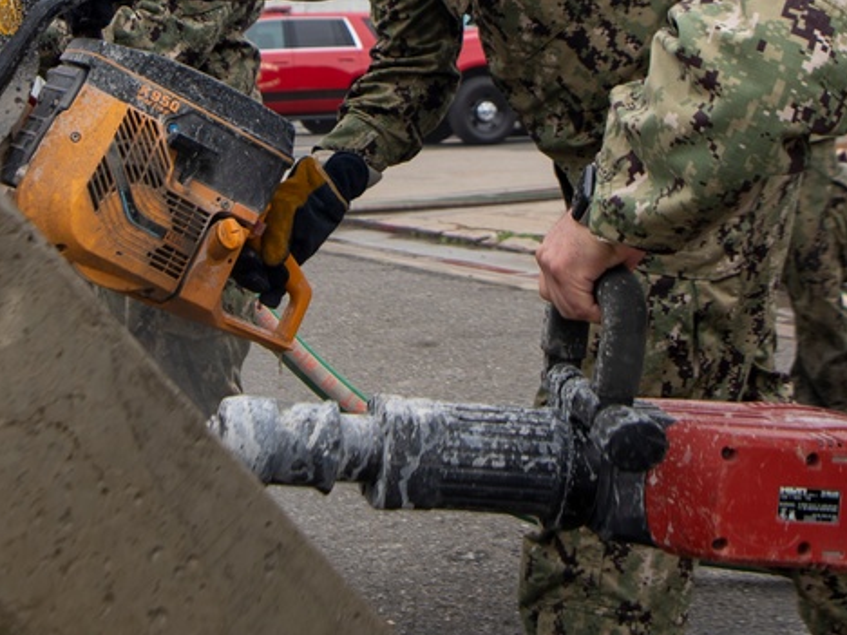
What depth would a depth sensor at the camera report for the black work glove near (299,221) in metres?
2.44 m from the camera.
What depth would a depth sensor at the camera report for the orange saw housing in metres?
2.29 m from the camera.
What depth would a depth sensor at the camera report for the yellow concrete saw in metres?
2.26 m from the camera.
